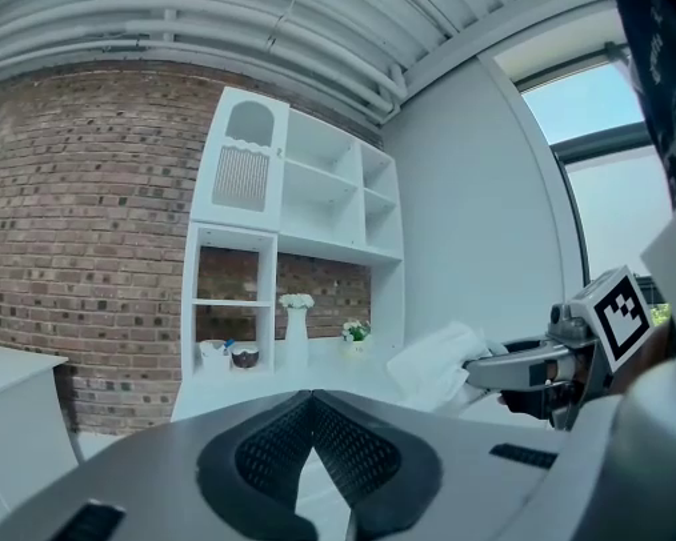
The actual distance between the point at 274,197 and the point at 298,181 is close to 10.4in.
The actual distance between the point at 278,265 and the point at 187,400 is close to 29.2in.
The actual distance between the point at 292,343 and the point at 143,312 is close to 25.9in.
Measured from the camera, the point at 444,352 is 7.0in away.
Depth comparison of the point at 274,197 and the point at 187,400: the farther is the point at 274,197.
